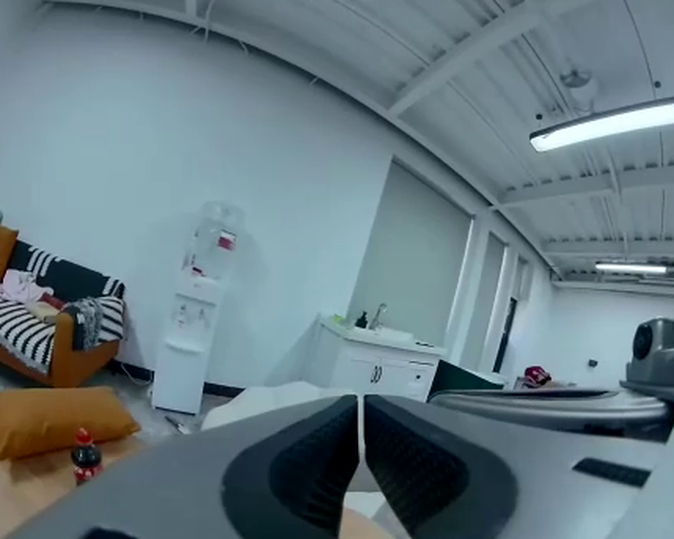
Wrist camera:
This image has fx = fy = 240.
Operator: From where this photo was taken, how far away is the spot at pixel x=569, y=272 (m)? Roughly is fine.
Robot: Roughly 3.40 metres from the viewpoint.
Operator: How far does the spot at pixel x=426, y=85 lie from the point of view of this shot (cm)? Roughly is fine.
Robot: It's about 148 centimetres away.
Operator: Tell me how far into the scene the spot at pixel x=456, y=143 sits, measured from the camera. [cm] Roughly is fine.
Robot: Close to 217 centimetres.
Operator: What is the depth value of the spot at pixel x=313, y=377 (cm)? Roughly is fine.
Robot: Somewhere near 161 centimetres.
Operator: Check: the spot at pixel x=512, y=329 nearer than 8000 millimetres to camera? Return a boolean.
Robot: True
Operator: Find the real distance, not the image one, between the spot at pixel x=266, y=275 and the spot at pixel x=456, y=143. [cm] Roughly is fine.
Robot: I get 227 centimetres.
